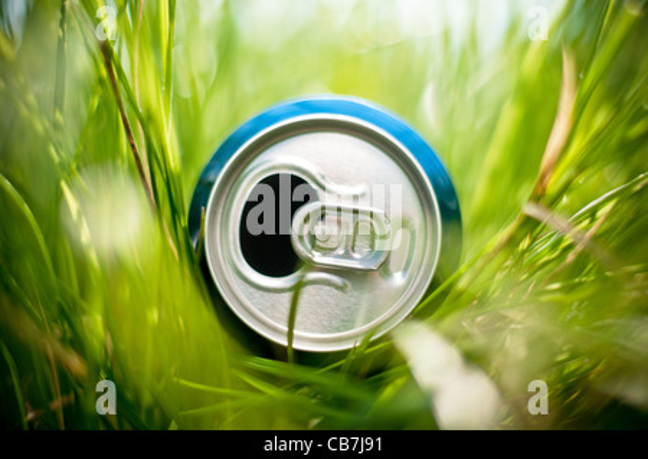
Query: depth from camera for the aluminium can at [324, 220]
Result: About 12.9 cm
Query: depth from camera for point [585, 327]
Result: About 12.7 cm
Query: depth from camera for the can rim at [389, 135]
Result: About 12.8 cm
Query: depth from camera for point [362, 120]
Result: About 12.9 cm
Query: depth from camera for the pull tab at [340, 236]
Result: About 13.0 cm
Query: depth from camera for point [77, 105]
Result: About 14.1 cm
